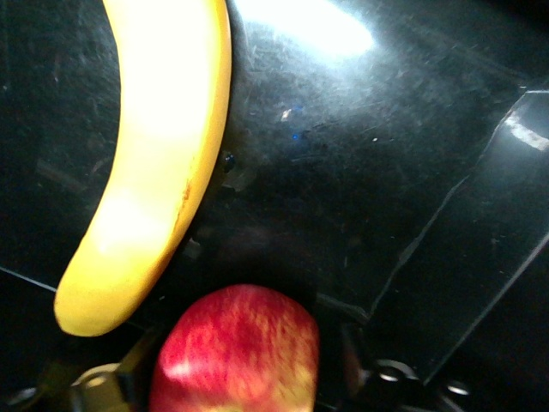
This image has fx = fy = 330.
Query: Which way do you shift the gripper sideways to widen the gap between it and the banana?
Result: right
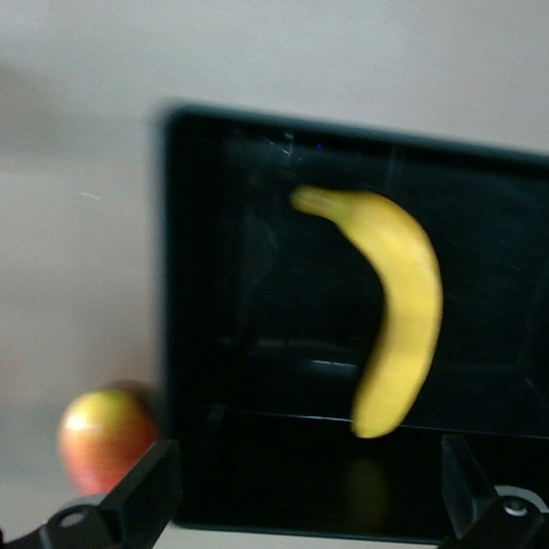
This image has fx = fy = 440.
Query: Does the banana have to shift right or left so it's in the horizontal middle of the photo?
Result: left
